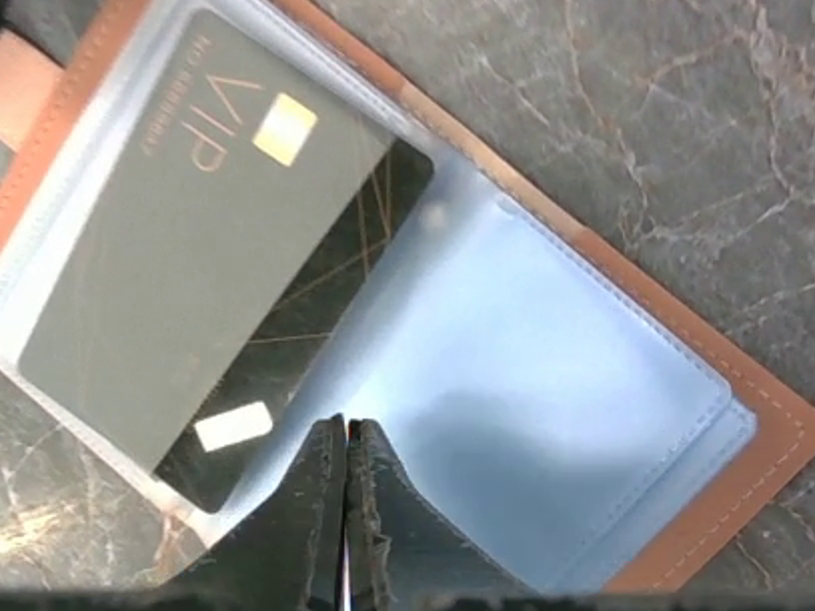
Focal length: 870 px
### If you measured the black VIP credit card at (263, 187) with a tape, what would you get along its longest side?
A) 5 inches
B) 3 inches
B

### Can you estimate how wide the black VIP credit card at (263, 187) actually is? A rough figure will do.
2 inches

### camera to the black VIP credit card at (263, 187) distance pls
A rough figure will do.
6 inches

